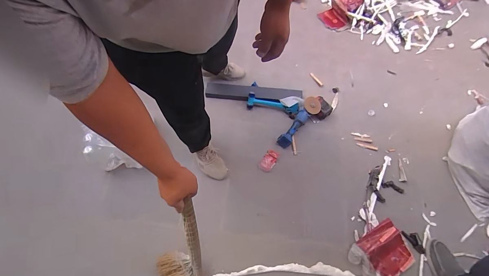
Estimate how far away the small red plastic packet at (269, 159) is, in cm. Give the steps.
Edge pixels: (274, 151), (262, 170)
Actual span ≈ 12.3 cm
Span in pixels = √((274 − 262)² + (170 − 151)²) = 22 px
Focal length ≈ 250 px
Depth = focal length × actual span ÷ span in pixels = 250 × 12.3 ÷ 22 = 139.8 cm
